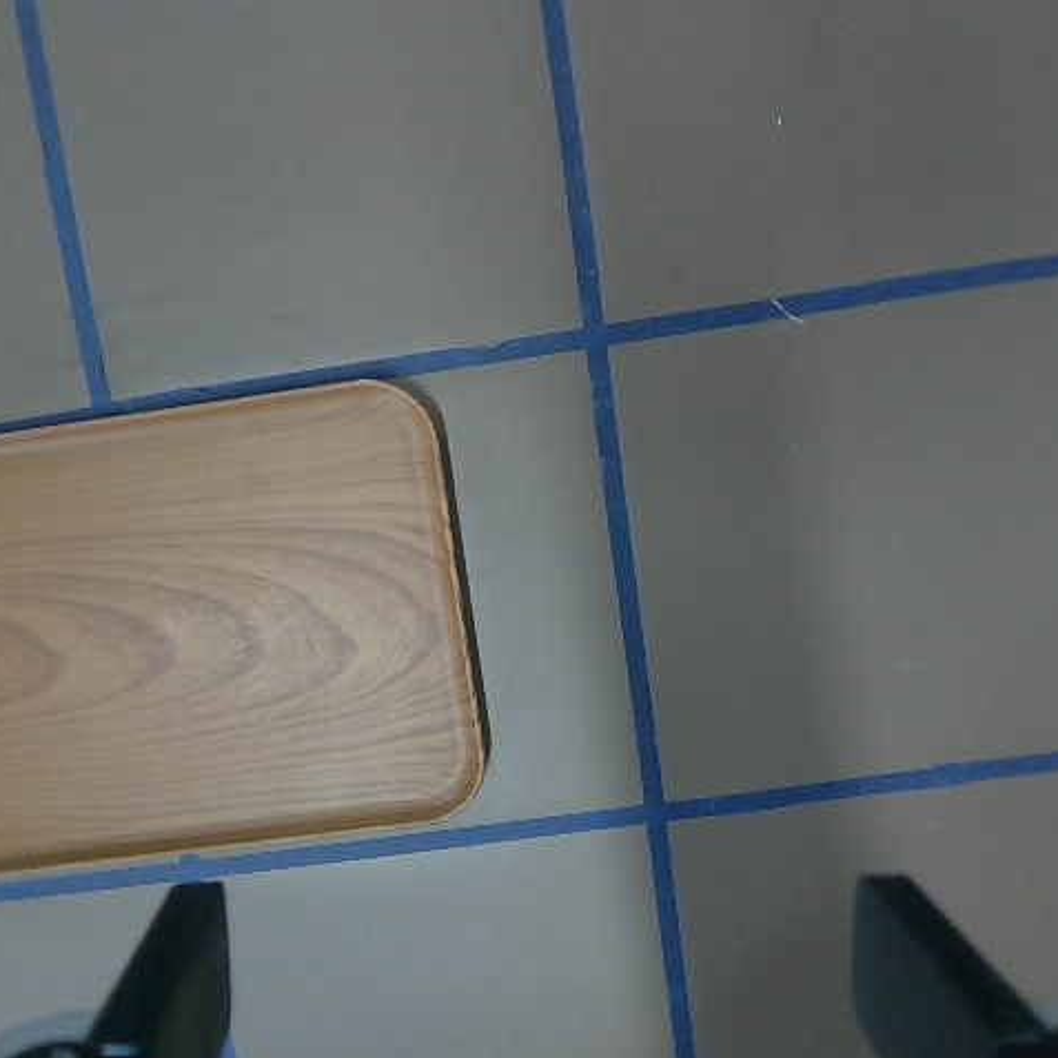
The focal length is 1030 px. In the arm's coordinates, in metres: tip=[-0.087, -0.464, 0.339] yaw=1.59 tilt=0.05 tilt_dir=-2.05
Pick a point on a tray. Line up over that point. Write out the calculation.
Tray: at (169, 631)
Spot straight below the gripper: (514, 587)
Error right in the picture ≈ -0.174 m
Error up in the picture ≈ -0.019 m
Picture right, in the arm's axes = (cos(yaw), sin(yaw)) = (cos(1.59), sin(1.59)) = (-0.019, 1.000)
Picture up, in the arm's axes = (-sin(yaw), cos(yaw)) = (-1.000, -0.019)
Move = error right × picture right + error up × picture up = -0.174 × (-0.019, 1.000) + (-0.019) × (-1.000, -0.019) = (0.022, -0.174) m
New position = tip + move = (-0.087, -0.464) + (0.022, -0.174) = (-0.065, -0.638) m
Distance to move = √(0.022² + (-0.174)²) = 0.175 m
Lined up to begin with (within 0.02 m)? 0.175 ≥ 0.02, so no
